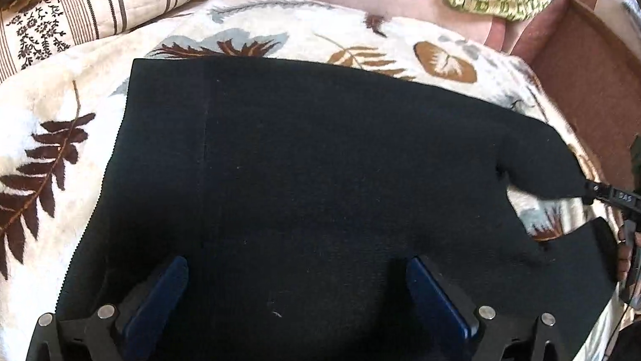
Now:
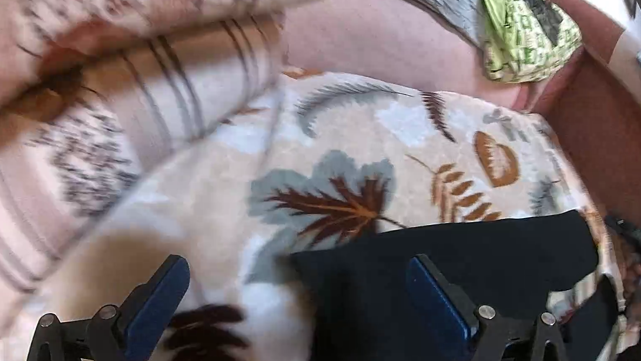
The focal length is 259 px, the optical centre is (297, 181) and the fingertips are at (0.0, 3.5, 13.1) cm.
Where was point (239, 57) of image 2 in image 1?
out of view
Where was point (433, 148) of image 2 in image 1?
[351, 36]
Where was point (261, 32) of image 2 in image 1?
out of view
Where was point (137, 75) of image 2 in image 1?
out of view
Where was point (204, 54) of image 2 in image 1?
out of view
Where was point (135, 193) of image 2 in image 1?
[62, 52]
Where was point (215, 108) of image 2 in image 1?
[138, 6]
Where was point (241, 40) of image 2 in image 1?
out of view
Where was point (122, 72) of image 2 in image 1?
out of view
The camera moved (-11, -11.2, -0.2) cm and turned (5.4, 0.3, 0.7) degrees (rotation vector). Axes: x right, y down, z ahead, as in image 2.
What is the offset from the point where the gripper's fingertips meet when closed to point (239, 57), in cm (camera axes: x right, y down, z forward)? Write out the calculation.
In image 1: out of view, so can't triangulate
Estimated depth ~ 21.5 cm
Right of the camera ~ -5.3 cm
Down from the camera ~ -11.4 cm
From the fingertips = (right, down, depth) - fingertips = (-5.3, -11.4, 21.5) - (0.0, 3.5, 13.1) = (-5.3, -14.9, 8.4) cm
Between the fingers? no
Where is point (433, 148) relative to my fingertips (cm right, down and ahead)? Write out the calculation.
In image 1: (351, 36)
Lens distortion: too large to triangulate
Estimated depth ~ 29.7 cm
Right of the camera ~ 17.4 cm
Down from the camera ~ -4.1 cm
From the fingertips = (right, down, depth) - fingertips = (17.4, -4.1, 29.7) - (0.0, 3.5, 13.1) = (17.4, -7.6, 16.6) cm
Between the fingers? no
